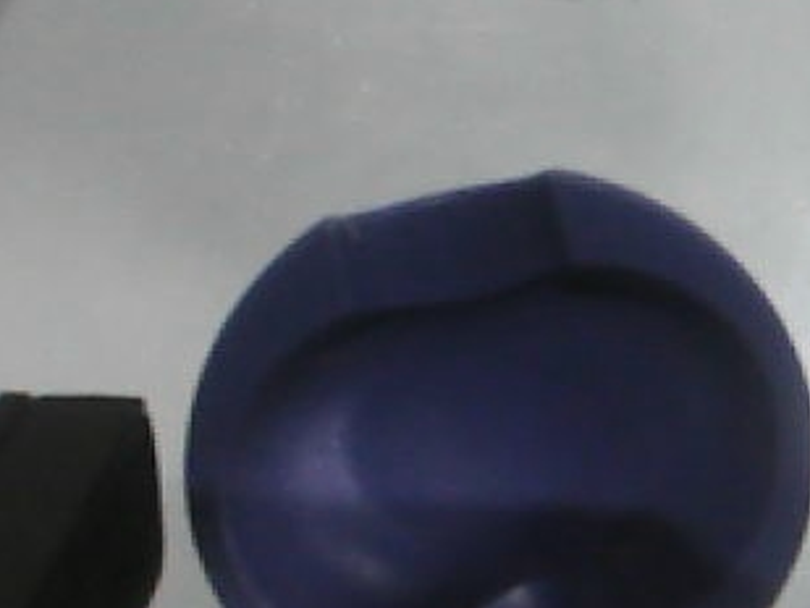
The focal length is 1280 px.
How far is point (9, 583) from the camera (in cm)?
8.1
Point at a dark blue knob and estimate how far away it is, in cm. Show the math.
Location: (501, 459)
Endpoints: (192, 531), (808, 391)
Size in pixels = √((808 - 192)² + (531 - 391)²) = 632 px
Physical size ≈ 5.9 cm
Distance = focal length · physical size / size in pixels = 1280 · 5.9 / 632 = 11.9 cm
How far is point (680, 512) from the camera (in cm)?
12.4
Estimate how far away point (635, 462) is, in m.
0.12
